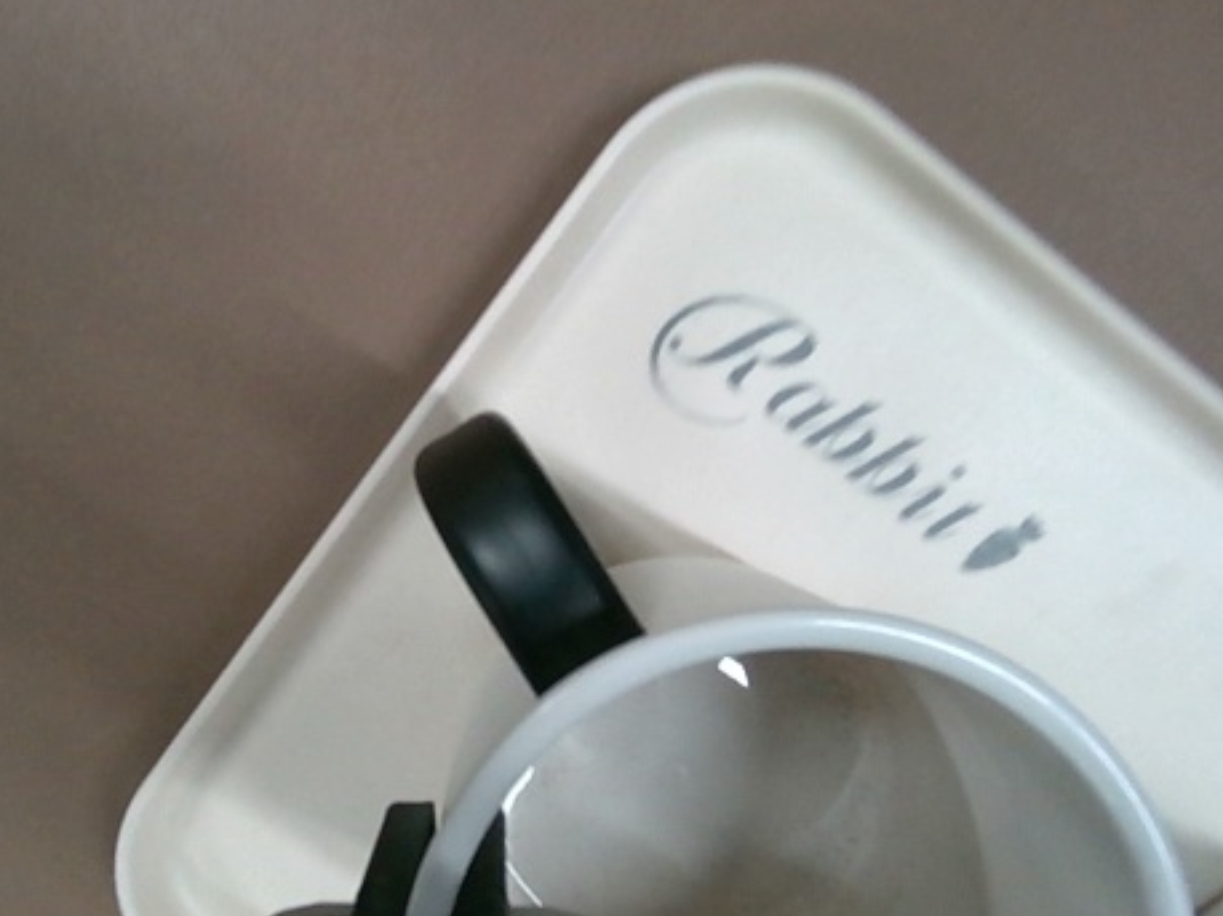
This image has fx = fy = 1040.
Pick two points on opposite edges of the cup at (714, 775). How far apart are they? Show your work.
True span ≈ 7.7 cm
Opposite edges: (462, 774), (1129, 779)
Span in the image = √((1129 - 462)² + (779 - 774)²) = 667 px
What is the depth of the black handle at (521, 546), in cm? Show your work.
True span ≈ 1.5 cm
Opposite edges: (468, 580), (570, 517)
Span in the image = √((570 - 468)² + (580 - 517)²) = 120 px
Depth = focal length · true span / span in the image = 1040 · 1.5 / 120 = 13.0 cm
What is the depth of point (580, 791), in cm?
20.5
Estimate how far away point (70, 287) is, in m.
0.200
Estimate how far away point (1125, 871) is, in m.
0.125
